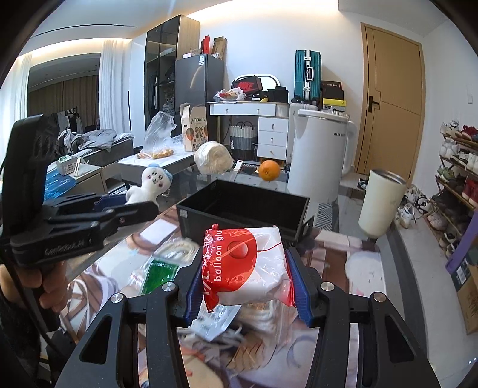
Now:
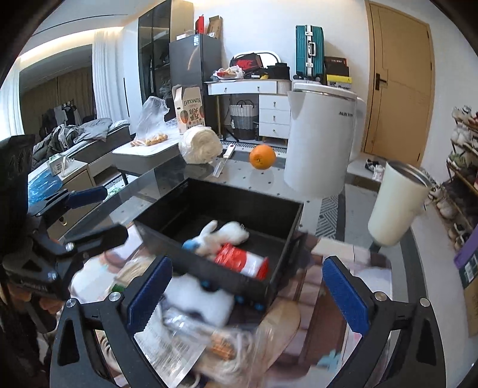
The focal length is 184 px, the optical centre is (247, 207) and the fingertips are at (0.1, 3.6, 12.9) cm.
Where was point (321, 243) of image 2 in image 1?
[322, 234]
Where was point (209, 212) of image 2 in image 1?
[231, 209]
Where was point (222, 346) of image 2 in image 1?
[257, 301]
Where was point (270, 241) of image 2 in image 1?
[283, 229]
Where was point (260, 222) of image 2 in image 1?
[275, 214]
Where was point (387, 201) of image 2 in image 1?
[372, 199]
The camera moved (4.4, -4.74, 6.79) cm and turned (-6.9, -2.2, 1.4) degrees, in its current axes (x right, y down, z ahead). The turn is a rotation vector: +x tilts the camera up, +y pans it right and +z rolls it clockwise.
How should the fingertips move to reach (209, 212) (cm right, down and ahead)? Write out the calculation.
Match in image 1: (231, 209)
Lens distortion: small
With the camera's turn undone = (231, 209) rotated by (6.9, 2.2, -1.4) degrees = (238, 187)
Disparity in x = 238 − 209 = 29 px
Pixels from centre = 238 − 247 = -9 px
Depth = (focal length × move right − pixels from centre × move ahead) ÷ disparity = (184 × 4.4 − (-9) × 6.79) ÷ 29 = (809.6 − (-61.11)) ÷ 29 = 870.71 ÷ 29 = 30.0 cm
Right of the camera ≈ -6.4 cm
Down from the camera ≈ 1.0 cm
Offset = (right, down, depth) − fingertips = (-6.4, 1.0, 30.0) − (0.1, 3.6, 12.9) = (-6.5, -2.6, 17.1) cm
Between the fingers? no
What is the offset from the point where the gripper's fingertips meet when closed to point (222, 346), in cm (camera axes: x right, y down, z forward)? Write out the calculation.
Match in image 1: (257, 301)
Lens distortion: too large to triangulate
Depth by eye ≈ 12.9 cm
Right of the camera ≈ -2.3 cm
Down from the camera ≈ 12.5 cm
Offset = (right, down, depth) − fingertips = (-2.3, 12.5, 12.9) − (0.1, 3.6, 12.9) = (-2.4, 8.9, 0.0) cm
Between the fingers? no
